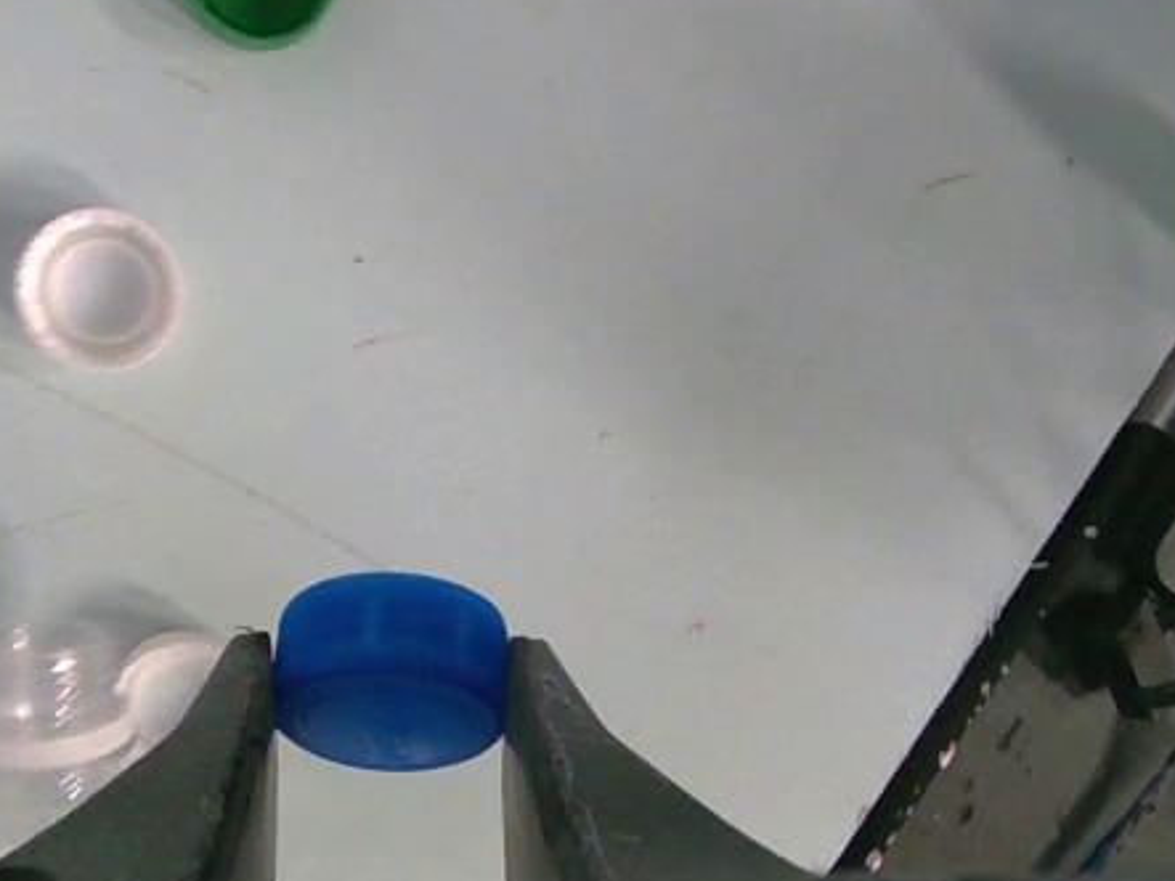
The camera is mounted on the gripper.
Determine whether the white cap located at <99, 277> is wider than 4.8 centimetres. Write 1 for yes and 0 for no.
0
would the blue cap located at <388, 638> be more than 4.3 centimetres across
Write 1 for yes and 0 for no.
0
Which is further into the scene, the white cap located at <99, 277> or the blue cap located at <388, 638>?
white cap
